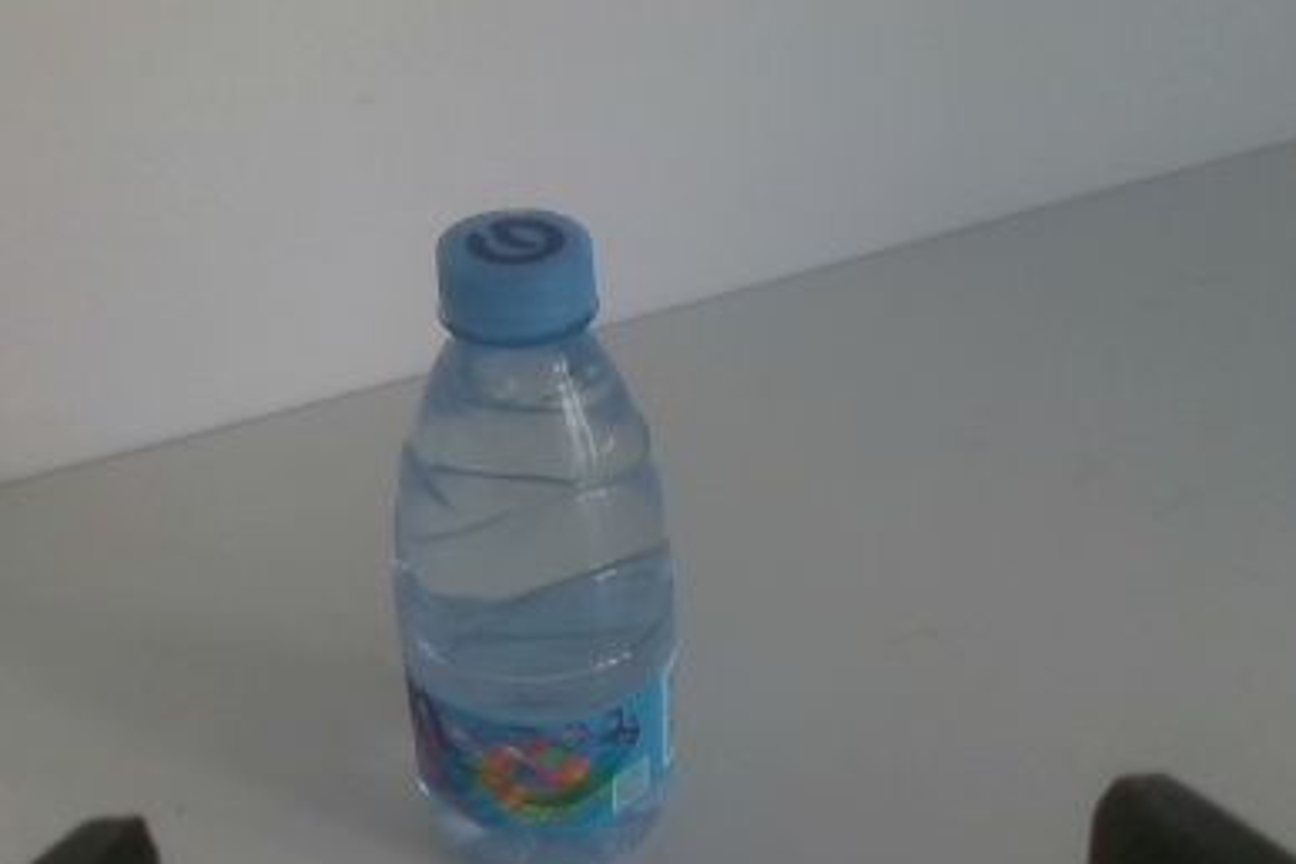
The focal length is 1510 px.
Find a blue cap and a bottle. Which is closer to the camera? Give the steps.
Blue cap: at (517, 272), depth ≈ 29.5 cm
Bottle: at (517, 768), depth ≈ 34.6 cm
Comparison: 29.5 < 34.6
Closer to the camera: blue cap
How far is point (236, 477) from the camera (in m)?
0.54
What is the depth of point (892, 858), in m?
0.39
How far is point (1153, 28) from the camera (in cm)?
64.3
